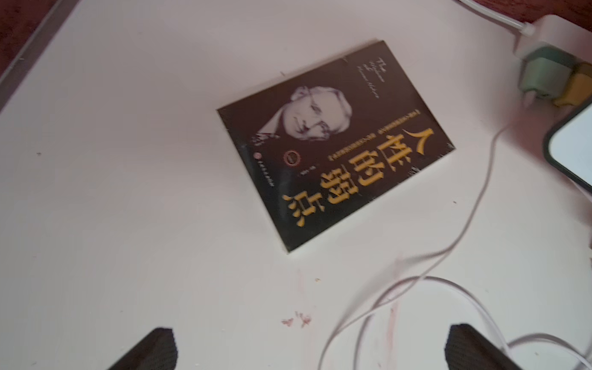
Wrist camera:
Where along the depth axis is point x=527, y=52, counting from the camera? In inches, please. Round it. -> That's 14 inches.
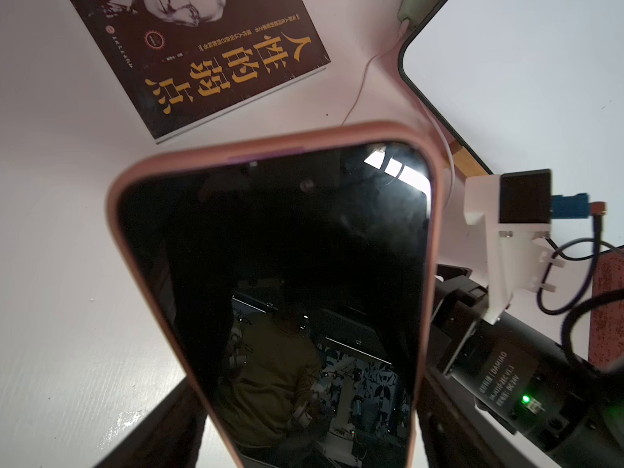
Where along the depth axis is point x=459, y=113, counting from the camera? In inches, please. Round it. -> That's 12 inches.
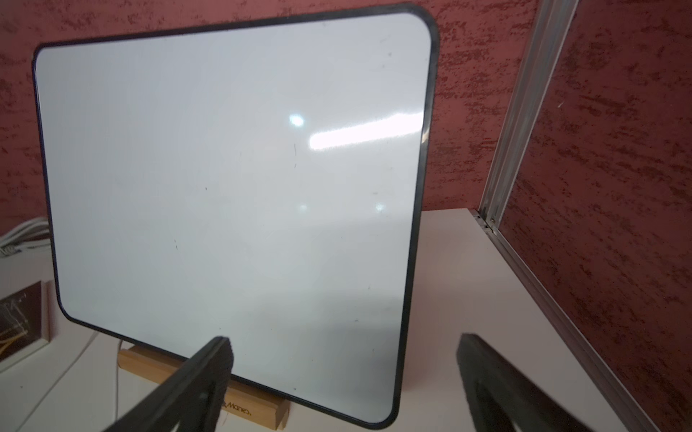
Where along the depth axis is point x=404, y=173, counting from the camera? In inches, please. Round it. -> That's 6 inches.
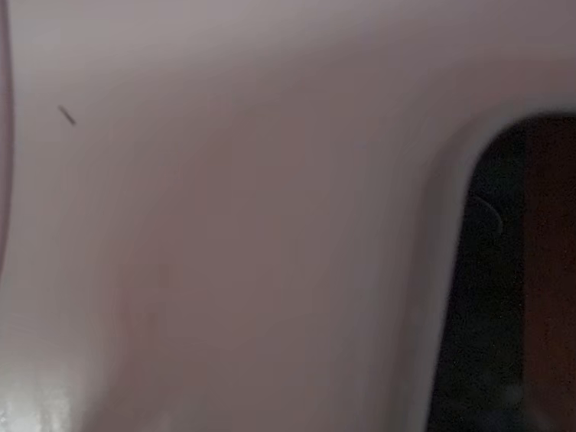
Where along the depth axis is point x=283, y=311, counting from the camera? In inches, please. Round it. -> That's 4 inches.
